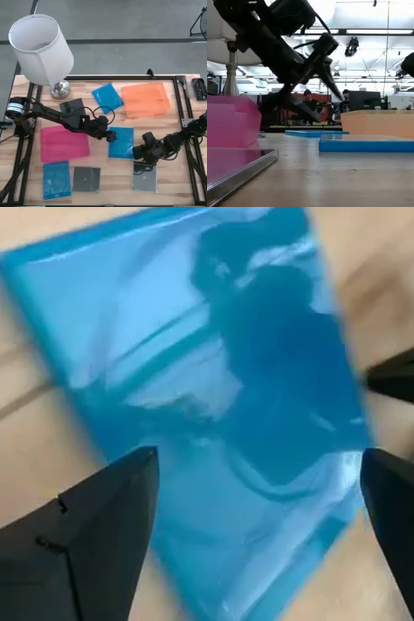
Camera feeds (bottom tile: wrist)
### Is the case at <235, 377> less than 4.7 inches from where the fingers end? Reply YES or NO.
YES

